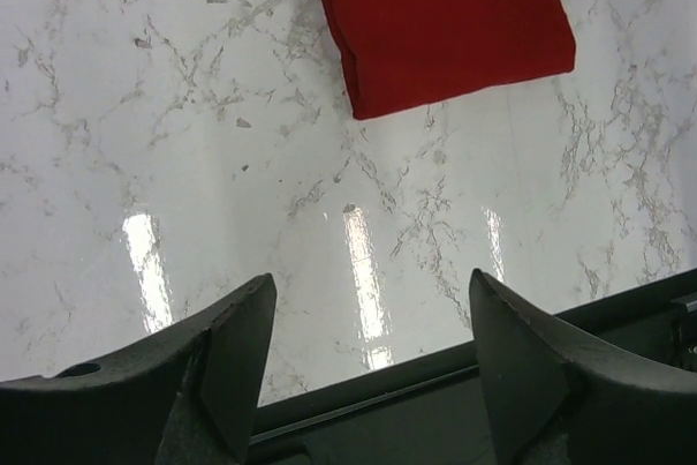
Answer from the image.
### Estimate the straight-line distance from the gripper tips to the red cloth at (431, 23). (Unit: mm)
287

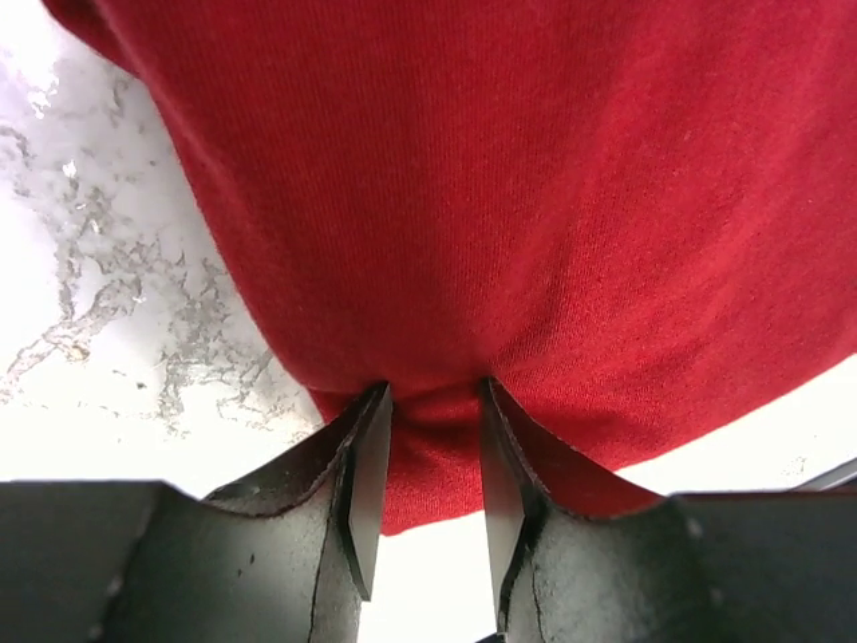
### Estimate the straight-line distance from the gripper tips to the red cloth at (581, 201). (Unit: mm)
65

